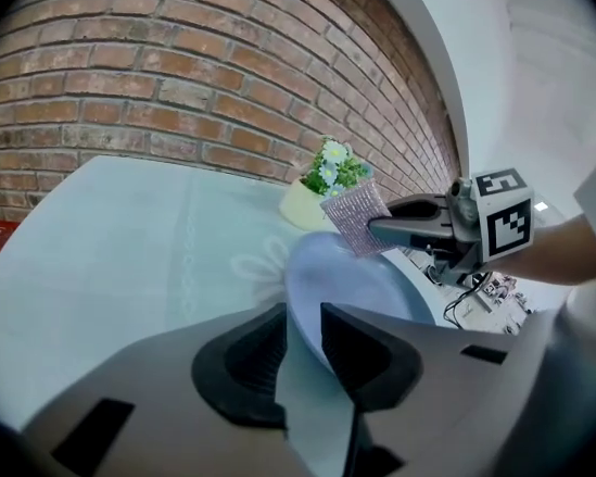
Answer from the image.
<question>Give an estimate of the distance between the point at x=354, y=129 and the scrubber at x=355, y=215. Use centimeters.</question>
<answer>Roughly 42.4 centimeters</answer>
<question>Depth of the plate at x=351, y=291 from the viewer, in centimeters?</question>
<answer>Roughly 23.4 centimeters</answer>
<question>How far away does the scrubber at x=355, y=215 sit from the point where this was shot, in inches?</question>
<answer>Roughly 8.2 inches</answer>
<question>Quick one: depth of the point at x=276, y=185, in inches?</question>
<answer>Roughly 17.8 inches</answer>
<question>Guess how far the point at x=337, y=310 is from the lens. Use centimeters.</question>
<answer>Roughly 9.4 centimeters</answer>
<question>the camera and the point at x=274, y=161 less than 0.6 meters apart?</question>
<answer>Yes</answer>
